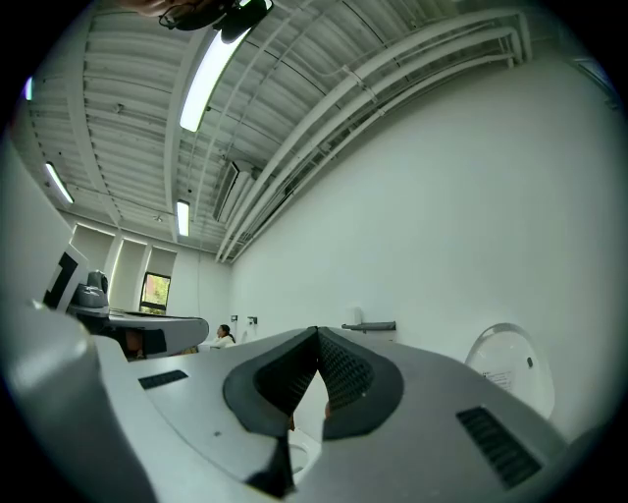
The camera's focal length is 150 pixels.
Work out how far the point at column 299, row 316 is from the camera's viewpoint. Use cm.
Somewhere near 141.0 centimeters.
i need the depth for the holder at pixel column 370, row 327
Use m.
I'd estimate 0.796 meters.
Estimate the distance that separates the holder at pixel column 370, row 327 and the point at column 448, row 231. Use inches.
Roughly 28.0 inches in a straight line.
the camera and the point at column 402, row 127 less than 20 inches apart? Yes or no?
No
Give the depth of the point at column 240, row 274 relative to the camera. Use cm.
The camera is 334.2 centimeters from the point at column 240, row 274.
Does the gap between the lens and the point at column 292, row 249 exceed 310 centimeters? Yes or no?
No
